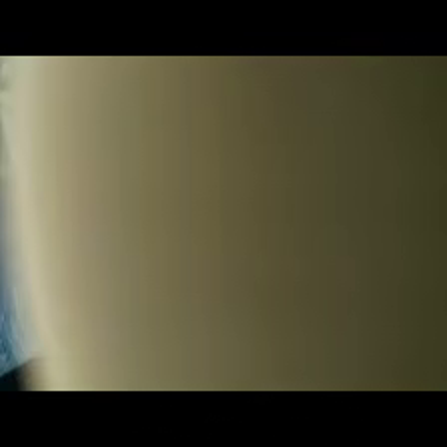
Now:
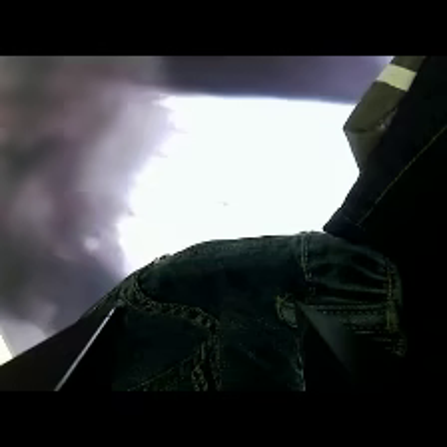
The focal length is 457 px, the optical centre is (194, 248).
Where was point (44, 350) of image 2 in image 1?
on the gripper
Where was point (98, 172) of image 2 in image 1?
out of view
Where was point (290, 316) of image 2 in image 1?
moved
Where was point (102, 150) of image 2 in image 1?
out of view
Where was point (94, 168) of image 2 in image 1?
out of view
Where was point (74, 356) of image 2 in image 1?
on the gripper
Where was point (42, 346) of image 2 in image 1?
on the gripper
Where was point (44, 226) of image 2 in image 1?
out of view
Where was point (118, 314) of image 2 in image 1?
on the gripper
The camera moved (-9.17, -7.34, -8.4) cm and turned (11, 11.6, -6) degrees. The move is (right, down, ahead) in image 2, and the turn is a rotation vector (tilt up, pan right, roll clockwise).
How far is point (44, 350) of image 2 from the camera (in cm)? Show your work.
In image 1: it moves with the camera, so can't triangulate
Depth by eye ~ 12.1 cm
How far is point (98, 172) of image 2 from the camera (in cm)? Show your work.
In image 1: out of view, so can't triangulate
Depth by eye ~ 40.0 cm
